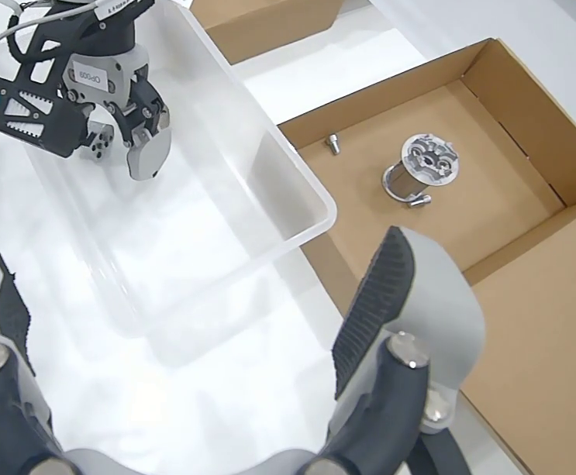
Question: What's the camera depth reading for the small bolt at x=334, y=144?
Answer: 438 millimeters

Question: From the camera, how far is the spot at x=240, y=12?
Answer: 466 millimeters

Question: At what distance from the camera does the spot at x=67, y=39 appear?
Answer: 212 millimeters

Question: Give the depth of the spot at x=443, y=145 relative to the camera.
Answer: 413 millimeters

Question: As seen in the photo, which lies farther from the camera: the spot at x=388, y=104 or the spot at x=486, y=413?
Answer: The spot at x=388, y=104

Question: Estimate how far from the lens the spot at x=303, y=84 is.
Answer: 455 millimeters

